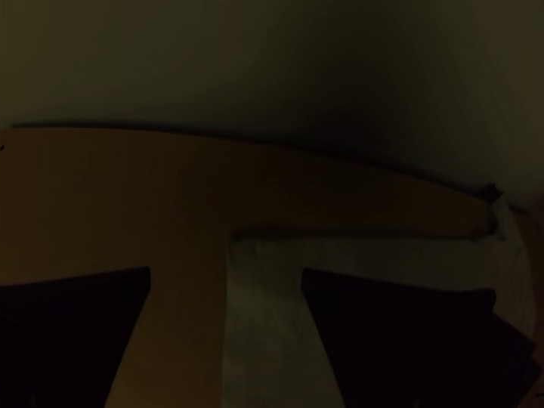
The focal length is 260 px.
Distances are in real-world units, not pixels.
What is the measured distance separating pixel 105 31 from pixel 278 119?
17.1cm

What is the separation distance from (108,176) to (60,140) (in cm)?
7.4

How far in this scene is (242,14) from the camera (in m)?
0.138

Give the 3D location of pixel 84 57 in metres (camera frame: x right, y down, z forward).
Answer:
(-0.141, -0.119, 0.142)

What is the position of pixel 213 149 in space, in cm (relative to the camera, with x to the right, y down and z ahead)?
(-5.0, -4.8, 22.1)

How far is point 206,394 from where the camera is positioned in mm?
144

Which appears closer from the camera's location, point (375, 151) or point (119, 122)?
point (119, 122)

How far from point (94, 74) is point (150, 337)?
0.214m

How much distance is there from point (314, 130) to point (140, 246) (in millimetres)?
194

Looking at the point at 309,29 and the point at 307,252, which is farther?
the point at 307,252

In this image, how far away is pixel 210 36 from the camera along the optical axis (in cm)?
15.2

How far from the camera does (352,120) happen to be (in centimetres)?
24.4

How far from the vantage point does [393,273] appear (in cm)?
22.3

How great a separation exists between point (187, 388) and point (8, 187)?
0.781 feet

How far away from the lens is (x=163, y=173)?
0.199 m

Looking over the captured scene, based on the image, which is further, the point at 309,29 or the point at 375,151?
the point at 375,151

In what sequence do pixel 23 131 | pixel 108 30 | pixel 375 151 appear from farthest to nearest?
pixel 375 151 > pixel 23 131 > pixel 108 30

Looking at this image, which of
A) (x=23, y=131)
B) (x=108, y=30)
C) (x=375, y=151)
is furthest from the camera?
(x=375, y=151)

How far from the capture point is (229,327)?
168mm

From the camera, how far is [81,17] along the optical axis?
0.109 metres

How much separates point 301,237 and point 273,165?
0.225 feet

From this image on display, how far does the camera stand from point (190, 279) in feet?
0.572

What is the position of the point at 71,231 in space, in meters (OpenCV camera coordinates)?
(-0.154, 0.022, 0.158)
